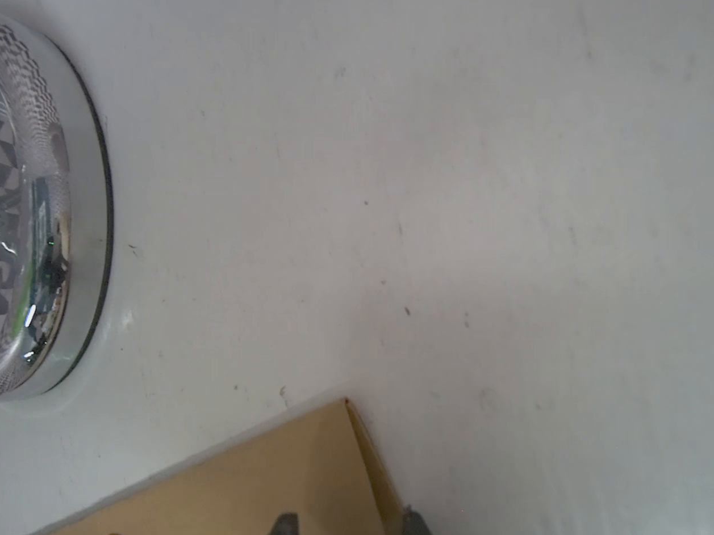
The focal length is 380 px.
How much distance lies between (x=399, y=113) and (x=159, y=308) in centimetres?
10.4

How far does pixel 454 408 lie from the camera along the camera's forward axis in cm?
9.5

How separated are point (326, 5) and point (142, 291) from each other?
10.9 centimetres

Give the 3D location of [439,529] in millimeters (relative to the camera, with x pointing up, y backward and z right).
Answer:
(-64, -95, 21)

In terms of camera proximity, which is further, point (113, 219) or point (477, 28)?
point (113, 219)

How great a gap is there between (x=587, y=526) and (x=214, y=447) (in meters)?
0.11

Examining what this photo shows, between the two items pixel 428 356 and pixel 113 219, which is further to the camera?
pixel 113 219

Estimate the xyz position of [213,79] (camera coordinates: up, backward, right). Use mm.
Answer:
(57, -127, -47)

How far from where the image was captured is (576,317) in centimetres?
8.5

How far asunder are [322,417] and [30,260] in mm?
123

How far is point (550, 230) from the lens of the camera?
0.09m

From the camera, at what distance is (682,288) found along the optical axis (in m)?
0.08

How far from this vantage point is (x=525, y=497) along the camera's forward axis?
89mm

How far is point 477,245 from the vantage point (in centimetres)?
9.4

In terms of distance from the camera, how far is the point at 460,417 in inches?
3.70

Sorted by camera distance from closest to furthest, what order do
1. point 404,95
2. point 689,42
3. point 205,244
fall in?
1. point 689,42
2. point 404,95
3. point 205,244

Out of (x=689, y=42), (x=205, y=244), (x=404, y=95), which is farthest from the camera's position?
(x=205, y=244)

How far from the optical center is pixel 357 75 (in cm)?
10.7

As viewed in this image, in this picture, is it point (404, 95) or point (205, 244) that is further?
point (205, 244)

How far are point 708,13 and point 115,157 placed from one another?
0.17 metres

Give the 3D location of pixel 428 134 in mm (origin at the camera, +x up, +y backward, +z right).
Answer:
(30, -99, 17)

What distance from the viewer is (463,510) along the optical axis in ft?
0.30

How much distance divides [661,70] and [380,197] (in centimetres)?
5.9
